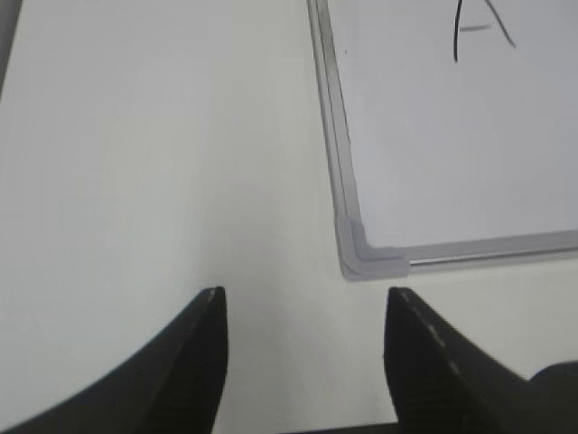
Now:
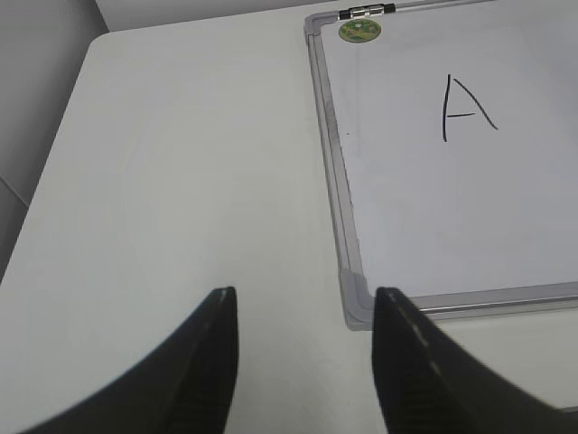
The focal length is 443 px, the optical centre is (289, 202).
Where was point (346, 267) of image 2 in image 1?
[342, 214]
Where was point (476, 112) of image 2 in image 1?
[492, 23]
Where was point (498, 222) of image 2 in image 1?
[508, 161]
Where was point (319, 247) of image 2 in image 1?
[313, 189]
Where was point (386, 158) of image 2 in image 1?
[389, 84]
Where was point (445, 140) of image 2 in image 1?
[456, 60]
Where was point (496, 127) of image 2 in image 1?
[513, 44]
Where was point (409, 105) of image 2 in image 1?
[416, 14]
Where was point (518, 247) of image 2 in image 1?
[528, 189]
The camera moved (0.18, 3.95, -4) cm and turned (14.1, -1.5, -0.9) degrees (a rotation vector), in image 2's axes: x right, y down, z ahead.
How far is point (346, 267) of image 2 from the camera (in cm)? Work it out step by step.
In image 1: (342, 214)
Lens distortion: small
Without the rotation = (342, 214) rotated by (-14.1, 1.5, 0.9) degrees = (355, 327)
Shift in y = 327 - 267 = 60 px
Pixels from centre = 327 - 202 = 125 px
Depth = (focal length * move down - pixels from centre * move ahead) / shift = (443 * 3.95 - 125 * (-4)) / 60 = (1749.85 - (-500)) / 60 = 2249.85 / 60 = 37.5 cm
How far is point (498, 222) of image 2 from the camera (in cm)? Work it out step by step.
In image 1: (508, 161)
Lens distortion: small
Without the rotation = (508, 161) rotated by (-14.1, 1.5, 0.9) degrees = (524, 275)
Shift in y = 275 - 222 = 53 px
Pixels from centre = 275 - 202 = 73 px
Depth = (focal length * move down - pixels from centre * move ahead) / shift = (443 * 3.95 - 73 * (-4)) / 53 = (1749.85 - (-292)) / 53 = 2041.85 / 53 = 38.5 cm
